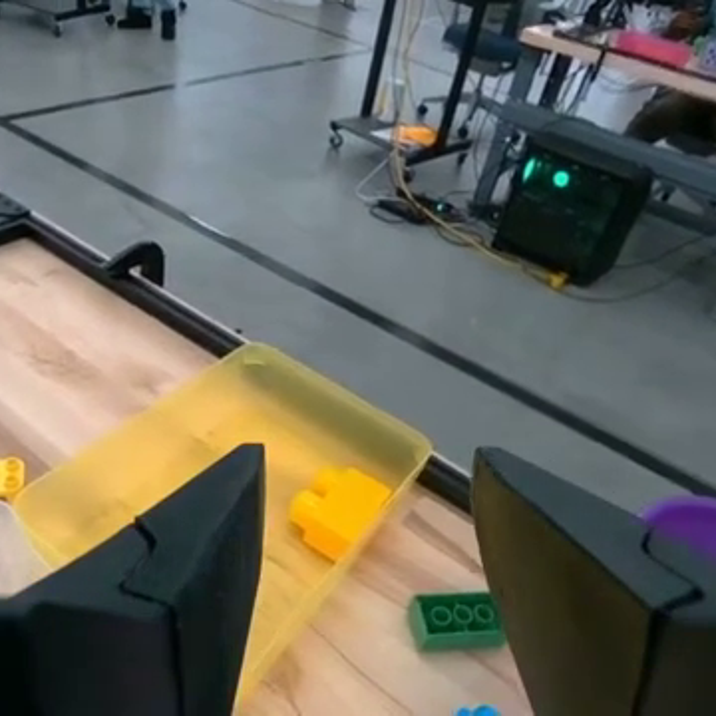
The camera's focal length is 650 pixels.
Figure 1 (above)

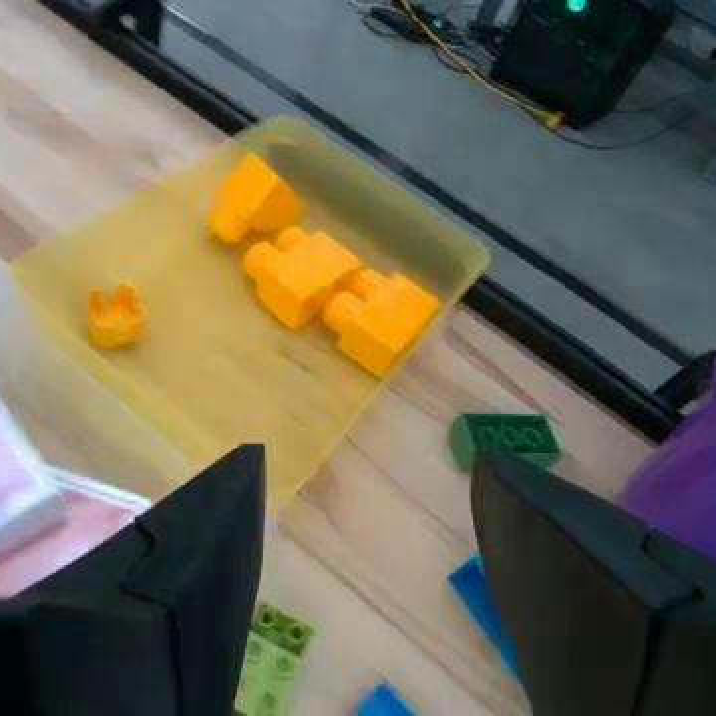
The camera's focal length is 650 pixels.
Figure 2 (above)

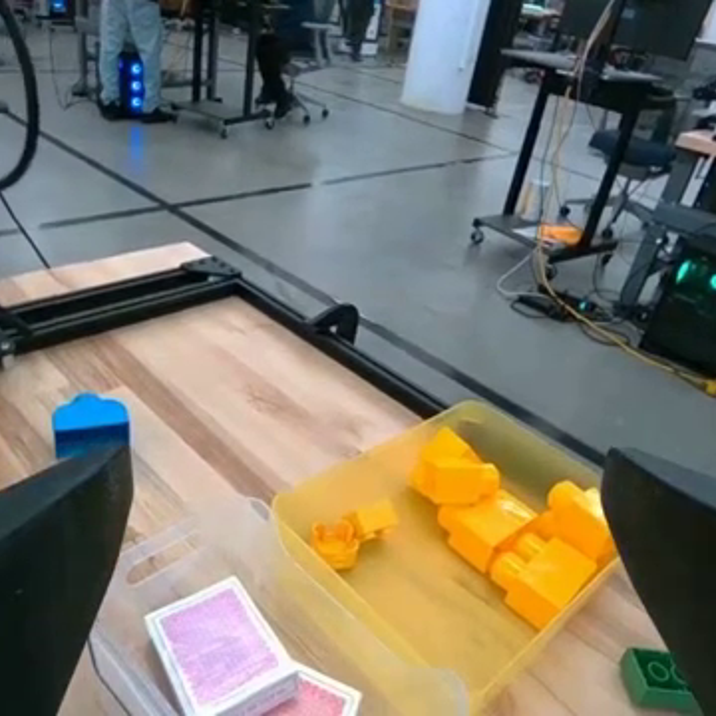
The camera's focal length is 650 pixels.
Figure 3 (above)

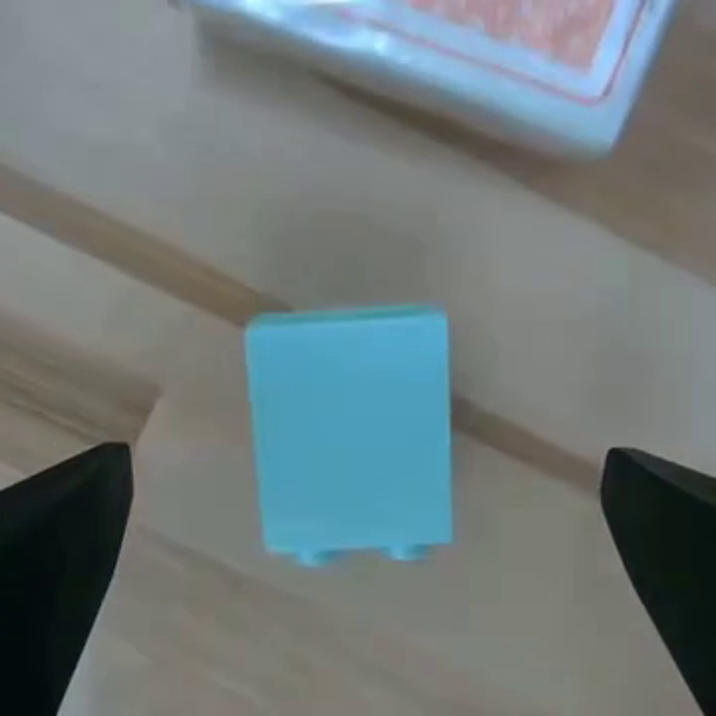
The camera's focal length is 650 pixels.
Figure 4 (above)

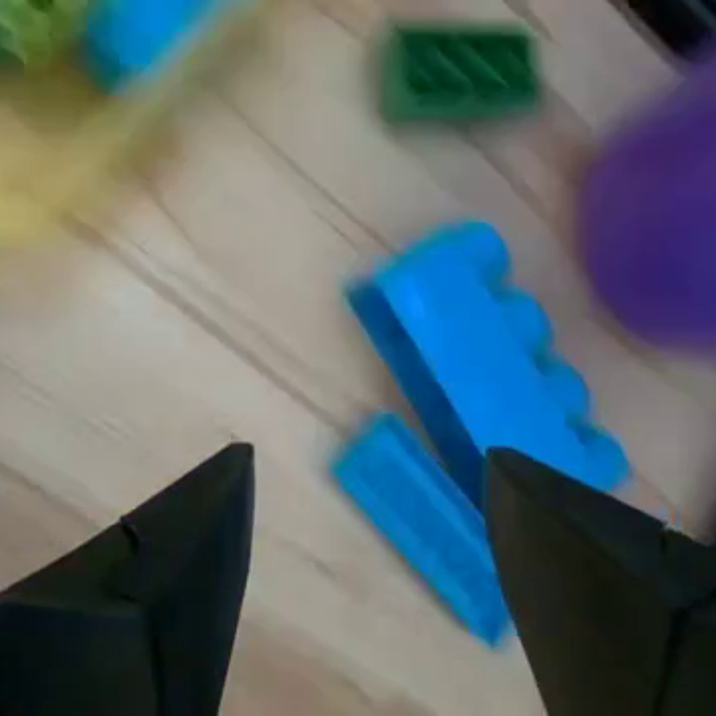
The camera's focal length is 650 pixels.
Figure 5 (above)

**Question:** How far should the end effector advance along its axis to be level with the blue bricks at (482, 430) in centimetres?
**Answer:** 11.3

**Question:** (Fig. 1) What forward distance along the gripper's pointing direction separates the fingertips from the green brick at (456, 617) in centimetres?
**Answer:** 25.5

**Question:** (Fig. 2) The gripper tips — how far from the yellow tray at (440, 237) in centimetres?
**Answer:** 37.6

